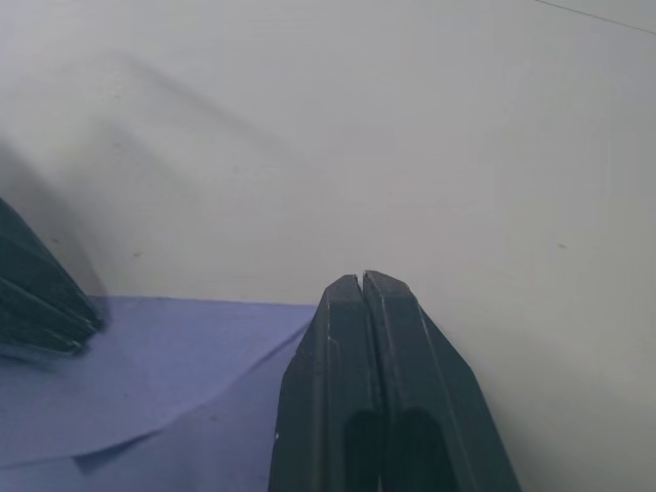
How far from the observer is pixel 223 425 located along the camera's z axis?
81mm

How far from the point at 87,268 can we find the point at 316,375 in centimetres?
8.6

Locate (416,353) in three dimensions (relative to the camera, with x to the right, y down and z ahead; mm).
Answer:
(14, 17, 64)

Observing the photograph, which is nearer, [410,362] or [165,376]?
[410,362]

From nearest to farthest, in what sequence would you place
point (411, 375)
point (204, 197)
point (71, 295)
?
1. point (411, 375)
2. point (71, 295)
3. point (204, 197)

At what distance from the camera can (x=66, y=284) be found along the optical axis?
87 millimetres

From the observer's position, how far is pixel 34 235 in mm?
88

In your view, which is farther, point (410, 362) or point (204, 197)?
point (204, 197)

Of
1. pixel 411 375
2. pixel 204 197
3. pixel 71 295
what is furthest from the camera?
pixel 204 197

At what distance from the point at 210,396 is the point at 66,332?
0.038m

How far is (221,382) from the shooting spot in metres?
0.087

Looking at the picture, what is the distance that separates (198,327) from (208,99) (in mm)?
108

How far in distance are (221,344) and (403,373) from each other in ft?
0.160

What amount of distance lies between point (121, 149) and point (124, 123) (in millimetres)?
16

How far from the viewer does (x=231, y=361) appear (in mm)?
91

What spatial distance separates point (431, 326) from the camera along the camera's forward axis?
70 mm

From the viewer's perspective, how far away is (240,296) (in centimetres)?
10.7

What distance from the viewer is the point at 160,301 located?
10.6cm

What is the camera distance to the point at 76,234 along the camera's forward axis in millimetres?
124

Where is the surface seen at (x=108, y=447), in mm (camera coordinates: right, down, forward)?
(-46, 42, 83)

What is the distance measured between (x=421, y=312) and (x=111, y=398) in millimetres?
70

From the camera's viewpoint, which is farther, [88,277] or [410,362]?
[88,277]

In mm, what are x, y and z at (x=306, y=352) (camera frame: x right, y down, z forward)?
(-4, 19, 69)
